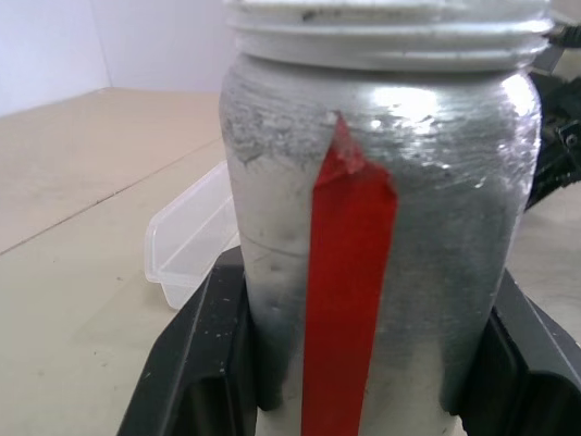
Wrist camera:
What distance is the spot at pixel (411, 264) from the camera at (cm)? 5.6 centimetres
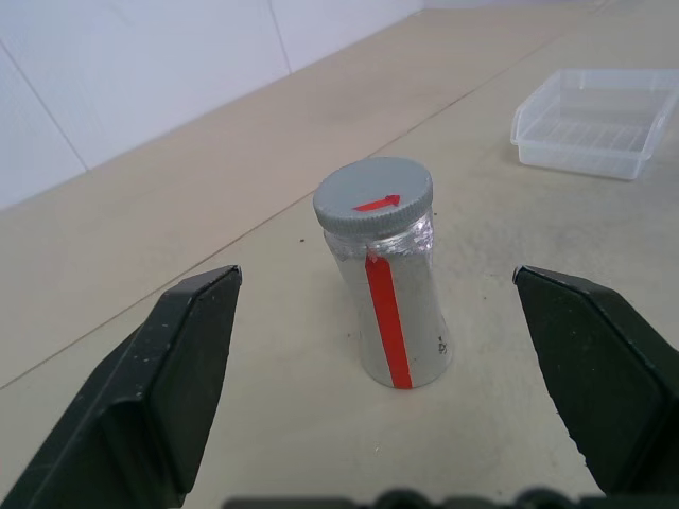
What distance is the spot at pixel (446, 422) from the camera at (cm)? 19.3 centimetres
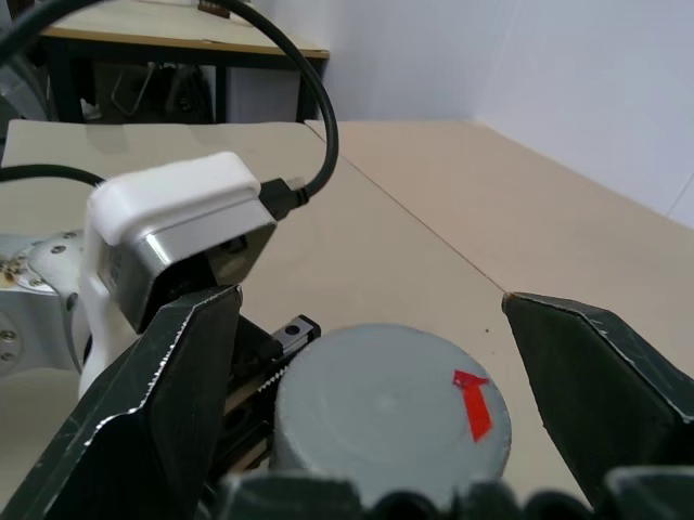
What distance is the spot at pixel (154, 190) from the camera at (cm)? 10.4 centimetres
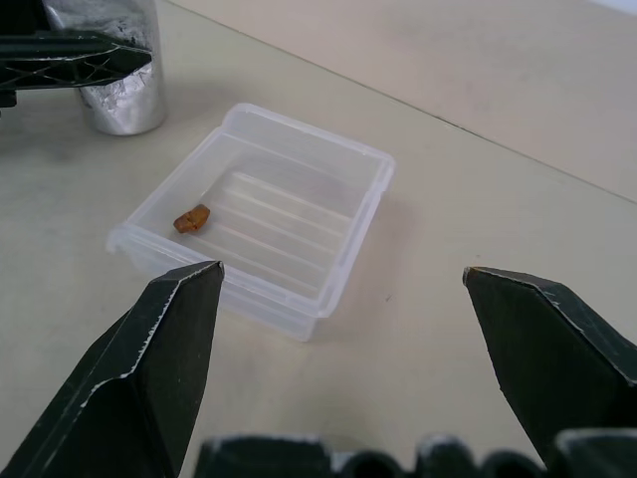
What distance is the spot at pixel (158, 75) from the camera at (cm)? 24.7 centimetres
